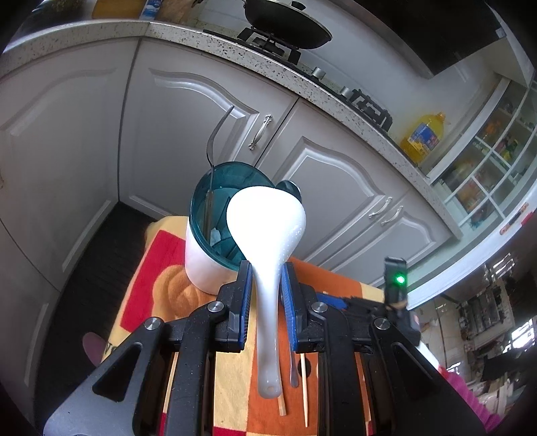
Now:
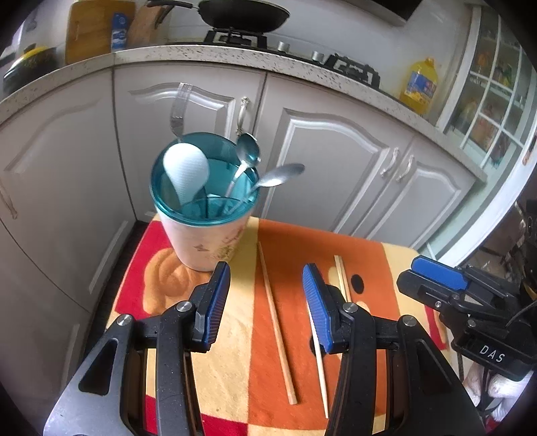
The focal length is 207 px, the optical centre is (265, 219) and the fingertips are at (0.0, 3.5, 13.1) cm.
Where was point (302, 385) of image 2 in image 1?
[290, 399]
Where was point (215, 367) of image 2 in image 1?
[222, 384]
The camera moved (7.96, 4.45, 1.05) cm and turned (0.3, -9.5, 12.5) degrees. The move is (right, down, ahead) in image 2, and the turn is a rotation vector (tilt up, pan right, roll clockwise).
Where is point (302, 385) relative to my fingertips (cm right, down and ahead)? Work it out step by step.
In image 1: (290, 399)
Lens distortion: too large to triangulate
Estimated depth ≈ 18.5 cm
Right of the camera ≈ 4.4 cm
Down from the camera ≈ 19.9 cm
Offset = (right, down, depth) − fingertips = (4.4, 19.9, 18.5) − (0.0, 3.5, 13.1) = (4.4, 16.4, 5.4) cm
If I closed now, would that point be between the fingertips? no
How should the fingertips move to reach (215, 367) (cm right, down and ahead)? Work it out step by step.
In image 1: (222, 384)
Lens distortion: too large to triangulate
Estimated depth ≈ 18.4 cm
Right of the camera ≈ -5.6 cm
Down from the camera ≈ 16.7 cm
Offset = (right, down, depth) − fingertips = (-5.6, 16.7, 18.4) − (0.0, 3.5, 13.1) = (-5.6, 13.2, 5.3) cm
If I closed now, would that point be between the fingertips? no
